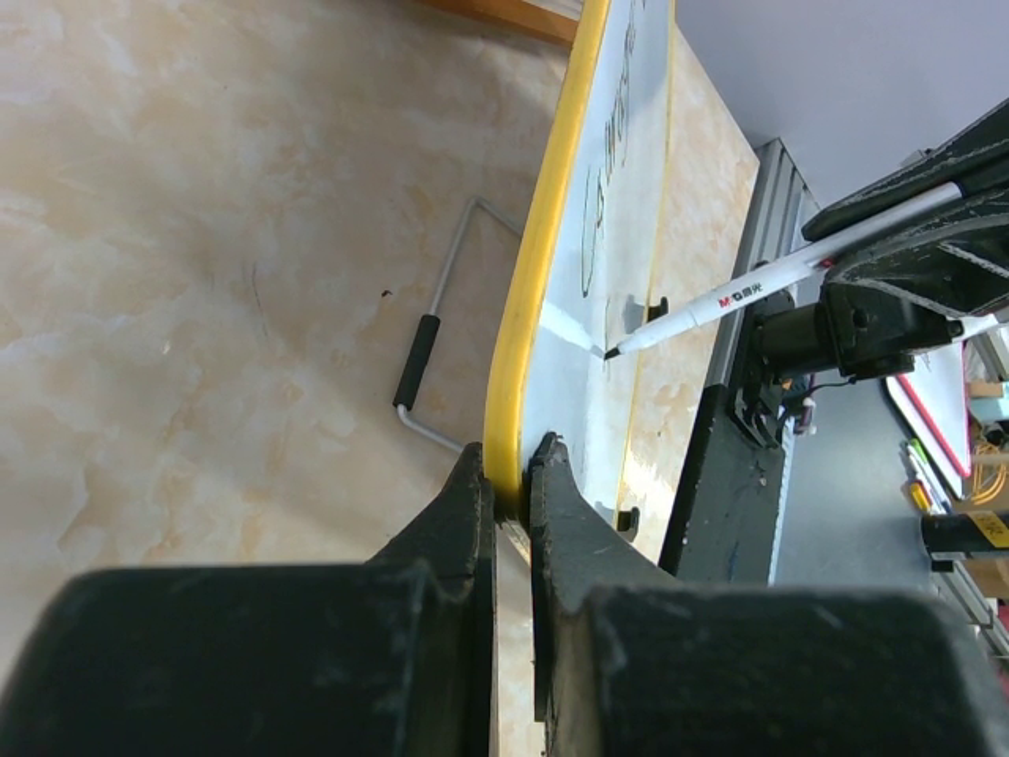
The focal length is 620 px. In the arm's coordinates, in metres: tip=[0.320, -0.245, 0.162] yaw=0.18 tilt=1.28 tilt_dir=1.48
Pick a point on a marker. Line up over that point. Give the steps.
Marker: pixel (796, 267)
Where the gripper would land: (296, 505)
Gap right in the picture: about 0.103 m
Gap up in the picture: about 0.075 m
Picture right, in the arm's axes = (cos(yaw), sin(yaw)) = (cos(0.18), sin(0.18)) = (0.984, 0.179)
Picture up, in the arm's axes = (-sin(yaw), cos(yaw)) = (-0.179, 0.984)
Move = gap right * picture right + gap up * picture up = 0.103 * (0.984, 0.179) + 0.075 * (-0.179, 0.984) = (0.088, 0.092) m
Target = tip + move = (0.320, -0.245) + (0.088, 0.092) = (0.408, -0.153) m
Length of the move = sqrt(0.088^2 + 0.092^2) = 0.127 m
Already lined up (within 0.02 m)? 0.127 >= 0.02, so no
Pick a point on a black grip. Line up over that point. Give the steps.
Black grip: pixel (429, 324)
Where the gripper would land: (296, 505)
Gap right in the picture: about 0.057 m
Gap up in the picture: about 0.094 m
Picture right, in the arm's axes = (cos(yaw), sin(yaw)) = (cos(0.18), sin(0.18)) = (0.984, 0.179)
Picture up, in the arm's axes = (-sin(yaw), cos(yaw)) = (-0.179, 0.984)
Move = gap right * picture right + gap up * picture up = 0.057 * (0.984, 0.179) + 0.094 * (-0.179, 0.984) = (0.039, 0.103) m
Target = tip + move = (0.320, -0.245) + (0.039, 0.103) = (0.359, -0.142) m
Length of the move = sqrt(0.039^2 + 0.103^2) = 0.110 m
Already lined up (within 0.02 m)? 0.110 >= 0.02, so no
